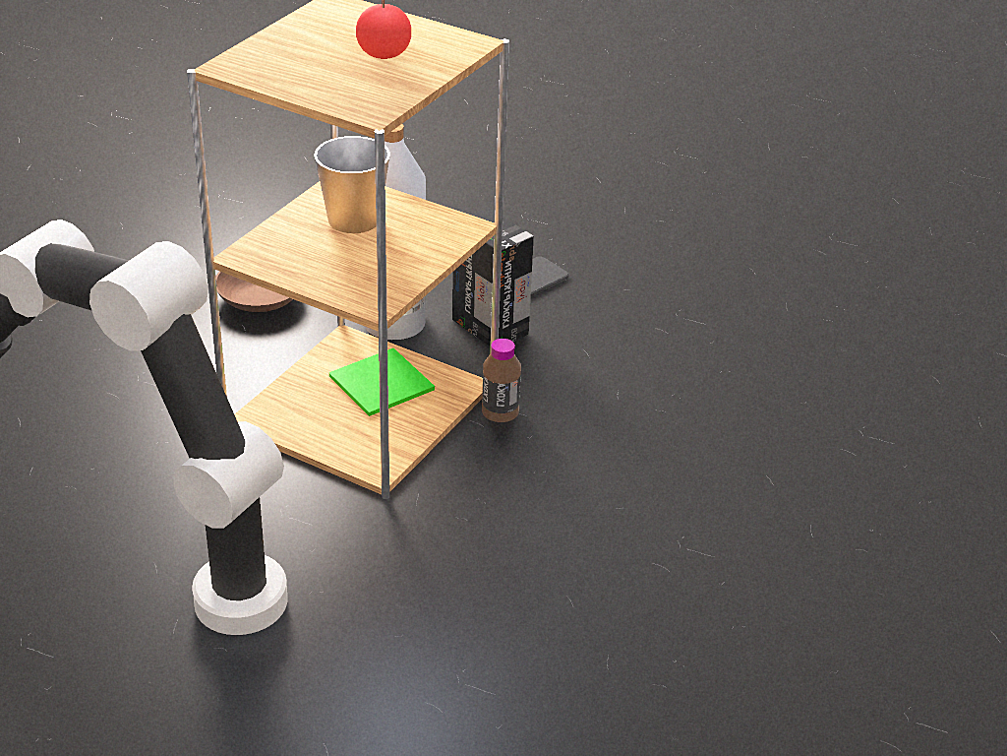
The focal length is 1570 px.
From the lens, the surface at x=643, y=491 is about 1.96 metres away.
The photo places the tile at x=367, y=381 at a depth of 2.09 metres.
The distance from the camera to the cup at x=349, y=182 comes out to 1.87 metres.
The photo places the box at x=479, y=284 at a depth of 2.15 metres.
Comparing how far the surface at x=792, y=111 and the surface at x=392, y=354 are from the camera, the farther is the surface at x=792, y=111.
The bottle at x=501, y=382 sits 2.02 metres from the camera.
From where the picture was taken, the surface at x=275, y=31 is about 1.81 metres away.
